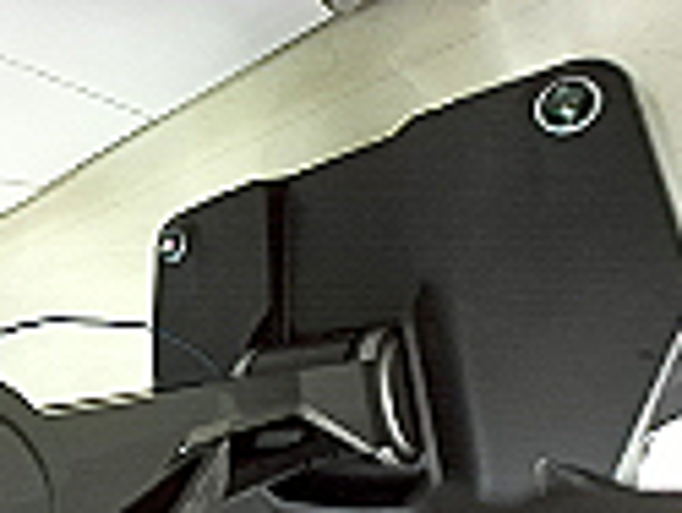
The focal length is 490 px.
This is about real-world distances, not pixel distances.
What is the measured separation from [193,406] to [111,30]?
2.438 feet

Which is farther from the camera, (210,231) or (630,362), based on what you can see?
(210,231)

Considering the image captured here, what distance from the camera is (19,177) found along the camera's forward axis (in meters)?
1.21

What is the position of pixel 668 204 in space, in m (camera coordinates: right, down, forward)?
(0.265, -0.042, 0.422)

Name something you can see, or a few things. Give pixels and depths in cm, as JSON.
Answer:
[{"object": "like plate", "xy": [461, 302], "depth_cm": 47.6}]

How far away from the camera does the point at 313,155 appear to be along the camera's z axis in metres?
0.93

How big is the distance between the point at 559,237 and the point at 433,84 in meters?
0.46

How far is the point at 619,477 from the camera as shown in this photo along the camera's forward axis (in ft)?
1.31

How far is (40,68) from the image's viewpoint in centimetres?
83.1

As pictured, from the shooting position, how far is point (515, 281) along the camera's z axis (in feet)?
1.51

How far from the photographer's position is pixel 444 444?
460 mm

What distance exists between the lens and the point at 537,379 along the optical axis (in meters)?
0.44

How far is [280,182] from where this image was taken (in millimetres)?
682

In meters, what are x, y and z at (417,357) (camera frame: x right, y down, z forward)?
(0.068, 0.091, 0.452)

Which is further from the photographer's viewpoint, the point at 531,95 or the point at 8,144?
the point at 8,144

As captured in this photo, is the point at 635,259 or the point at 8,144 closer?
the point at 635,259

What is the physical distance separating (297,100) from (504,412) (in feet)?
2.35

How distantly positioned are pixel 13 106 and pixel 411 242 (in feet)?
2.85
